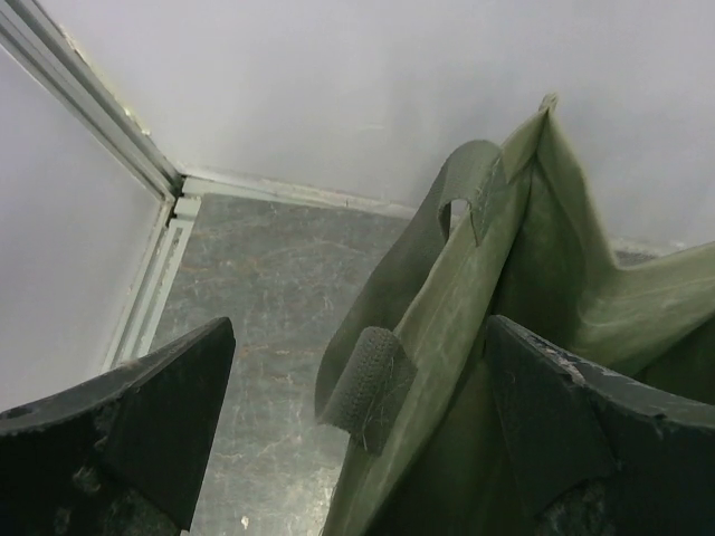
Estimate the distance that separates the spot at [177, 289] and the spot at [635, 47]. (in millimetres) Around 455 mm, point to point.
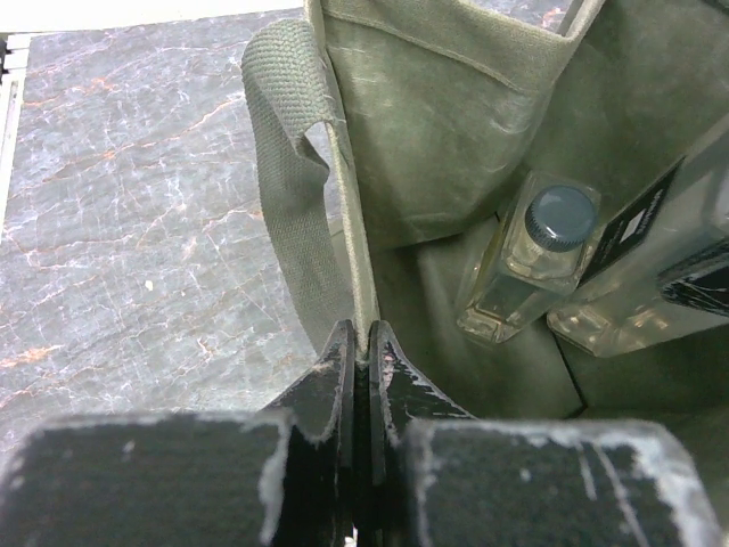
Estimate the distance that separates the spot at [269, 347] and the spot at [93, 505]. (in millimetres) Around 374 mm, point to point.
